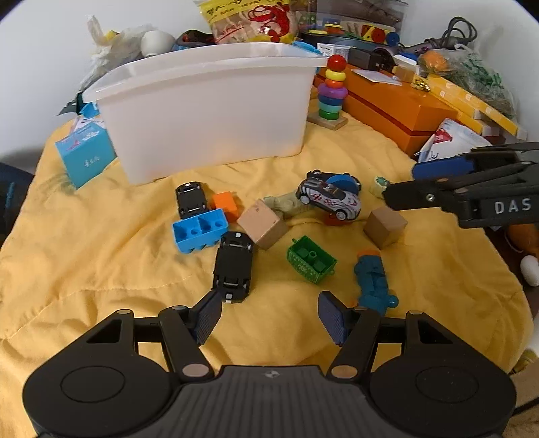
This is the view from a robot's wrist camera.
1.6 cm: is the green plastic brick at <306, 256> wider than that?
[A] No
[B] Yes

B

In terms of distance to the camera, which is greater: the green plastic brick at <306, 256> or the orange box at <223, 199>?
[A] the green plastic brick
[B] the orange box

B

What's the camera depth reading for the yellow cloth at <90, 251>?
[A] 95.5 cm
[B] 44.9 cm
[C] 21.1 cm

C

